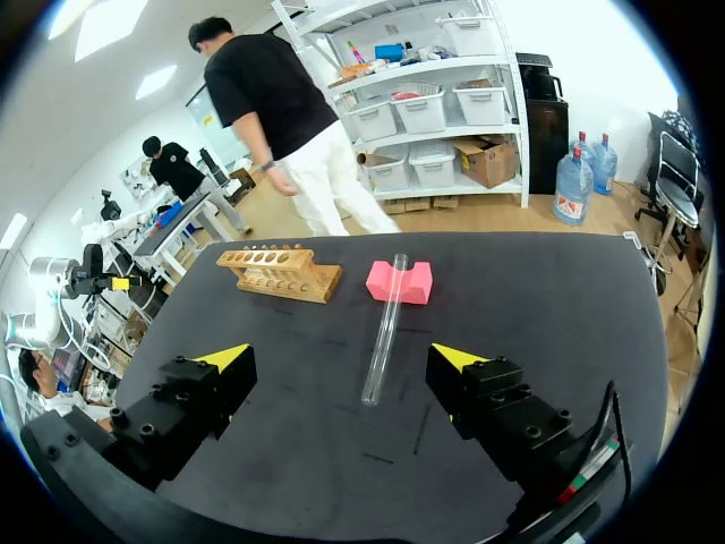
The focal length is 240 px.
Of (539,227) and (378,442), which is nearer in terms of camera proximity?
(378,442)

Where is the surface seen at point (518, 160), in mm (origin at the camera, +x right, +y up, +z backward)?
(1131, 691, -1186)

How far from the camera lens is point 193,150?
3.860 m

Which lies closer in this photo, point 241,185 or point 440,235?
point 440,235

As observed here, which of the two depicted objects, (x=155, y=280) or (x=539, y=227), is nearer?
(x=539, y=227)

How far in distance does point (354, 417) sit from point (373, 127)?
148.4 centimetres

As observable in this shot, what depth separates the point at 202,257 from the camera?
0.704 m

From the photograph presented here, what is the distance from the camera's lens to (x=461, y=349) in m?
0.243

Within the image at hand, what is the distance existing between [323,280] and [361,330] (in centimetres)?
11.2

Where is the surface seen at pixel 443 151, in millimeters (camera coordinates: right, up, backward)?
(619, 735, -1348)

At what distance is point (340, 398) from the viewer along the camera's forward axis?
256 mm

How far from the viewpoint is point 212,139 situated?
13.357 feet

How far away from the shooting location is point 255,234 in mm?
2510

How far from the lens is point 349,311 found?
34.5cm

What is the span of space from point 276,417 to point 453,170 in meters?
1.584

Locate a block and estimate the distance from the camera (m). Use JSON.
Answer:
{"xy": [418, 285], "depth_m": 0.283}

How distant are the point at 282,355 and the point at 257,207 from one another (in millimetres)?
3064

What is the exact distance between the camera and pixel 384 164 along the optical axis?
59.17 inches
